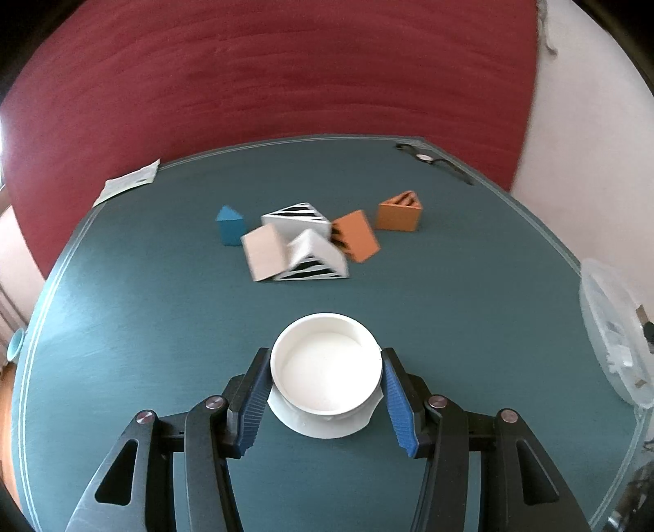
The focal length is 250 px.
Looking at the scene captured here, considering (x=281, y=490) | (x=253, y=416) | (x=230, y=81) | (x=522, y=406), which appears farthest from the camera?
(x=230, y=81)

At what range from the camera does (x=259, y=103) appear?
1.302ft

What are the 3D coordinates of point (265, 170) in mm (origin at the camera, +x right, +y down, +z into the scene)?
(-93, -175, 340)

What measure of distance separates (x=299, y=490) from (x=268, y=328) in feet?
0.342

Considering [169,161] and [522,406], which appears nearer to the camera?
[522,406]

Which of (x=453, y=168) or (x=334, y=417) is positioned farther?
(x=453, y=168)

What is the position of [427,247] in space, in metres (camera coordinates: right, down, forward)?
(0.097, -0.040, 0.231)

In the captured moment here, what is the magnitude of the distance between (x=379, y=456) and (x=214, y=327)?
133mm

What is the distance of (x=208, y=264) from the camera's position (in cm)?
20.5

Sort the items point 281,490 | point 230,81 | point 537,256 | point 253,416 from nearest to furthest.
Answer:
point 253,416
point 281,490
point 537,256
point 230,81

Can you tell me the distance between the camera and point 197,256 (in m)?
0.211

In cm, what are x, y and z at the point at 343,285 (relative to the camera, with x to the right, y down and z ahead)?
(1.3, -0.3, 19.4)

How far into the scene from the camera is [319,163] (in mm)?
362

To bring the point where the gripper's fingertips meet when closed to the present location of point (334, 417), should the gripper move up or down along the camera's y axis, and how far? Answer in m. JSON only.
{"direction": "down", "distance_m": 0.019}

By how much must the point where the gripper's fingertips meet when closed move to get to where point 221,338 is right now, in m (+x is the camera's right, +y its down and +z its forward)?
(-0.071, -0.001, 0.027)

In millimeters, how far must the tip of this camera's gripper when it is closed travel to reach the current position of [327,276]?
77

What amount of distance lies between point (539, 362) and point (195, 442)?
22.9 centimetres

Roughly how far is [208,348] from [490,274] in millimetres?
251

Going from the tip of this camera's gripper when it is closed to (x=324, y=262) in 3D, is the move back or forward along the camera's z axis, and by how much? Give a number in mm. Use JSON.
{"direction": "forward", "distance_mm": 53}

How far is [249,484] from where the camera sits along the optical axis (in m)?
0.098

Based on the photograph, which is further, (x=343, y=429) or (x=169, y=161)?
(x=169, y=161)

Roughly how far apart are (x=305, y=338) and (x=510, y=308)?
0.607ft

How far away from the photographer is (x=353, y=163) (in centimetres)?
36.7

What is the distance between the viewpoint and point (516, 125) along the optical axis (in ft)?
1.814

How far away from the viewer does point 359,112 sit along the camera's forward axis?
46.6 centimetres

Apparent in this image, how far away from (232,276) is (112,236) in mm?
217

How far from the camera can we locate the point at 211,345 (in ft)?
0.502
